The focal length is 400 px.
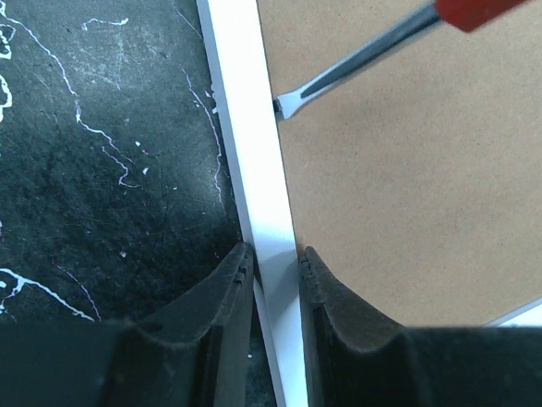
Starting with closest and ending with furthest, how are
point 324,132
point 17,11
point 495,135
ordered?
point 17,11
point 324,132
point 495,135

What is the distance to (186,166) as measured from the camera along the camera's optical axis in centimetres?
13.9

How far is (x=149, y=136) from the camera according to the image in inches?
5.24

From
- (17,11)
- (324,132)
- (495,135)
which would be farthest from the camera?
(495,135)

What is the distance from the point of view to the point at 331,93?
0.14m

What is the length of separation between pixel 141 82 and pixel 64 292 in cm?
7.3

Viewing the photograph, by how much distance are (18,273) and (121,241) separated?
0.03 meters

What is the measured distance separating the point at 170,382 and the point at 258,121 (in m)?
0.10

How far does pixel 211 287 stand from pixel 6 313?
0.07 m

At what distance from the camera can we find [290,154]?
0.466ft

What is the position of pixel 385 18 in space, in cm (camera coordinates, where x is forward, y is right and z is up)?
(14.4, 4.2, 6.7)

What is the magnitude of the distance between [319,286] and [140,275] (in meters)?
0.07

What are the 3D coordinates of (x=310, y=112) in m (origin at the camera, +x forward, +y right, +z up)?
(0.141, 0.014, 0.032)

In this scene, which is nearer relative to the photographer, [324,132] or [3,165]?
[3,165]

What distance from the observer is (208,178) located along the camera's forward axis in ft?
0.47

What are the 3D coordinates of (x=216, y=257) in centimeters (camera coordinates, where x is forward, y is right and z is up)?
(14.9, -2.0, -2.0)

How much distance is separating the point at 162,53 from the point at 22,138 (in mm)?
49

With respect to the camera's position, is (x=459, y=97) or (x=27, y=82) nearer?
(x=27, y=82)

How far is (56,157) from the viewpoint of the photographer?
124 mm

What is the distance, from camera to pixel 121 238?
5.34 inches

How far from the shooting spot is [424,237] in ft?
0.57

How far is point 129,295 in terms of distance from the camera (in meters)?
0.14

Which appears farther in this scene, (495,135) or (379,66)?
(495,135)
